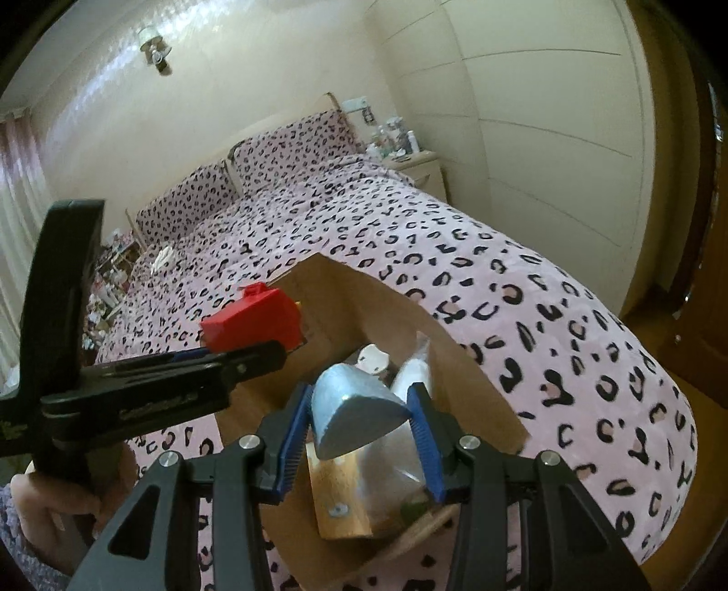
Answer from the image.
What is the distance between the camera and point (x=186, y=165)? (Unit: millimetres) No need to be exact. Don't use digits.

One thousand three hundred sixty-three millimetres.

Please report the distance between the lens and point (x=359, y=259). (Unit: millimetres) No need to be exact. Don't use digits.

Five hundred forty-two millimetres.

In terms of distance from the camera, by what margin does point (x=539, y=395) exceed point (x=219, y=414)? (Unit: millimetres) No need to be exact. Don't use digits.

Eighty-one millimetres.

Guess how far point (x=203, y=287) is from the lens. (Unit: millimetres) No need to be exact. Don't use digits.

Seven hundred thirty-one millimetres.

